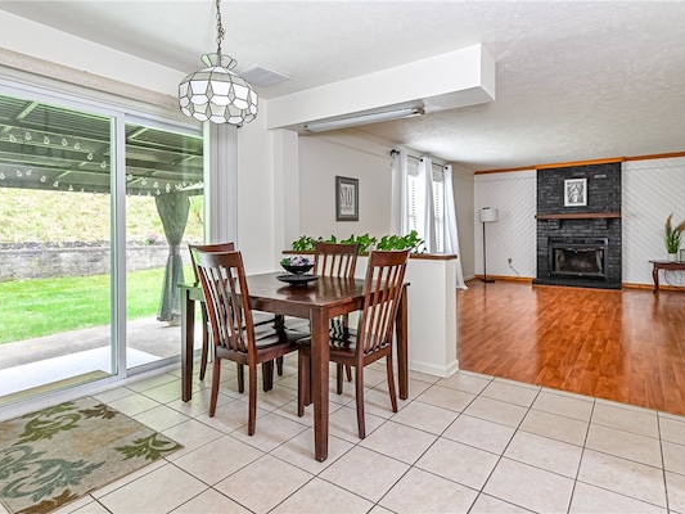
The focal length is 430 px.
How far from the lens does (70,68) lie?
278 centimetres

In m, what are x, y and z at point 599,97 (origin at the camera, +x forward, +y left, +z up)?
(4.13, -2.52, 1.57)

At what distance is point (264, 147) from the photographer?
419cm

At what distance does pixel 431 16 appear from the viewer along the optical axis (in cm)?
257

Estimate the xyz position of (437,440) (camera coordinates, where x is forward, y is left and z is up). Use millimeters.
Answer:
(2268, -508, -976)

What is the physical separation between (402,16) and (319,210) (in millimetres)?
2675

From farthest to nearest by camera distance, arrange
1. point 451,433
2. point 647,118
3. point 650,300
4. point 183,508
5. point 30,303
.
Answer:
point 650,300, point 647,118, point 30,303, point 451,433, point 183,508

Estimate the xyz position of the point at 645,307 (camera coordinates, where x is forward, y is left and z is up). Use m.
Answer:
(5.85, -4.22, -0.70)

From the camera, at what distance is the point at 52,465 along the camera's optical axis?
2083 millimetres

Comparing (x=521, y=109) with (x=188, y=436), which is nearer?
(x=188, y=436)

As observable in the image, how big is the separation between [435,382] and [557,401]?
0.81 meters

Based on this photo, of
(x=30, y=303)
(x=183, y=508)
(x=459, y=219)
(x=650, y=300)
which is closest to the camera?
(x=183, y=508)

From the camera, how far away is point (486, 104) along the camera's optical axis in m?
4.40

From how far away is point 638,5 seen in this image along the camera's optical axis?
8.02 ft

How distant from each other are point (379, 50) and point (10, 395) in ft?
11.0

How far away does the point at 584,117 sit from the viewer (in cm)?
490

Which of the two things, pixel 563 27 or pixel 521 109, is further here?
pixel 521 109

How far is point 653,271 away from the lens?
7223 millimetres

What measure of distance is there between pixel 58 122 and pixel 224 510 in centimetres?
265

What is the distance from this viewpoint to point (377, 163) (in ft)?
19.9

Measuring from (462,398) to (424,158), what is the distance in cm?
487

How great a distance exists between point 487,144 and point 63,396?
5.94m
